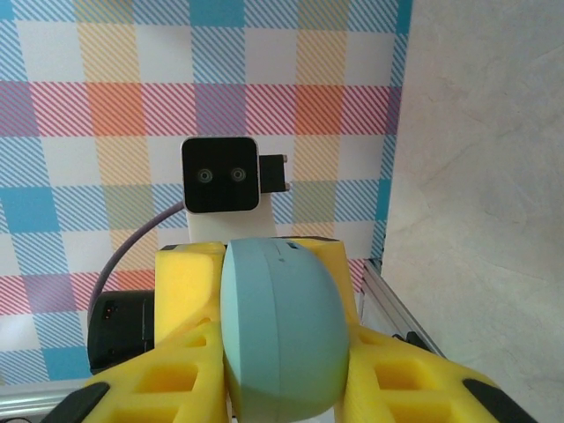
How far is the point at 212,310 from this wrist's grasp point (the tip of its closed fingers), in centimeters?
2.3

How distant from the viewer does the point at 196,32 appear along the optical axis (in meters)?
0.56

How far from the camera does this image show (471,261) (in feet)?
1.33

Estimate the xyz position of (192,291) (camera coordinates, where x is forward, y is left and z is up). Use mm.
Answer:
(105, 26, -24)

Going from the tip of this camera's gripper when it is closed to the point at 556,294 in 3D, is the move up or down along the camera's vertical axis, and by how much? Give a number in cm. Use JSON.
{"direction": "down", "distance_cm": 3.6}

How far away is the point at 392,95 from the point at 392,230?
0.816ft

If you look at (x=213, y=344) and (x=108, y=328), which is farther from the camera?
(x=108, y=328)

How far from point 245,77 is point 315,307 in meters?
0.58

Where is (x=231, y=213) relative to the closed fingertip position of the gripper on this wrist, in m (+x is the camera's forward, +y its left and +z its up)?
(0.103, 0.028, 0.035)

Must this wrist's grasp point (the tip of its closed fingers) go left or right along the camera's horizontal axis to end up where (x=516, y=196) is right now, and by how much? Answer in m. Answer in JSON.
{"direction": "right", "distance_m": 0.232}

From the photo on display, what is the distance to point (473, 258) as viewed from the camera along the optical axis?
0.40 meters

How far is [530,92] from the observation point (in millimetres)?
317

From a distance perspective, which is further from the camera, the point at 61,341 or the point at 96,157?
the point at 61,341

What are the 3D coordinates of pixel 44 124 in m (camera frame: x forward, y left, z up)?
(0.575, 0.391, 0.148)

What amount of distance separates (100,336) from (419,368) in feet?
0.49

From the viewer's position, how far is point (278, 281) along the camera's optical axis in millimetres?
80

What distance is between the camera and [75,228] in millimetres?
641

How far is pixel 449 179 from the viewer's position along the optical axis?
17.36 inches

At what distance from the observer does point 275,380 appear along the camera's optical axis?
71mm

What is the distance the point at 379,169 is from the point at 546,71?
1.257 ft

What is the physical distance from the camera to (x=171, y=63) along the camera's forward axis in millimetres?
569

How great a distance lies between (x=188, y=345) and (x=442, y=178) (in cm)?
45.3

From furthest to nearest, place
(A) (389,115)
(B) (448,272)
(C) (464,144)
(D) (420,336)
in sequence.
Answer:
1. (A) (389,115)
2. (D) (420,336)
3. (B) (448,272)
4. (C) (464,144)

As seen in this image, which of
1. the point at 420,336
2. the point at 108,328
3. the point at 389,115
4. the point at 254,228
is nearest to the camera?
the point at 108,328

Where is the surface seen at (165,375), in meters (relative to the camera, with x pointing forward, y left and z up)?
(0.071, 0.023, -0.034)

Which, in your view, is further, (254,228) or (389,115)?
(389,115)

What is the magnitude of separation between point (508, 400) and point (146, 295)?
0.16 m
